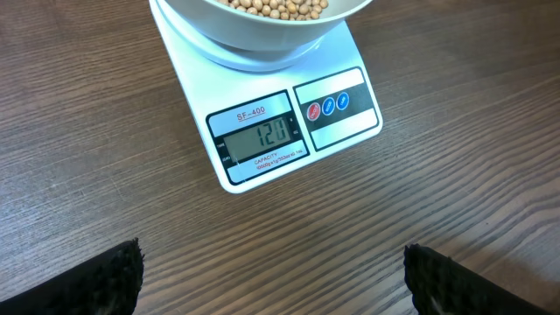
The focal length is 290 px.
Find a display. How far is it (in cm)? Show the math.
Pixel: (265, 136)
Endpoints: (228, 150), (287, 127)
Size in pixels = sqrt((287 - 228)**2 + (150 - 127)**2) = 63 px
Physical size ~ 4.9 cm
Depth = focal length * physical size / size in pixels = 290 * 4.9 / 63 = 22.6 cm
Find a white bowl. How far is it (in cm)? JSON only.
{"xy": [249, 31], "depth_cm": 15.1}
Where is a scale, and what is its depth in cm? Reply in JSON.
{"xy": [284, 108], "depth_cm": 22.4}
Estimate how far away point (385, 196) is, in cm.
25.8
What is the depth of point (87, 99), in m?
0.205
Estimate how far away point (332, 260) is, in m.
0.236
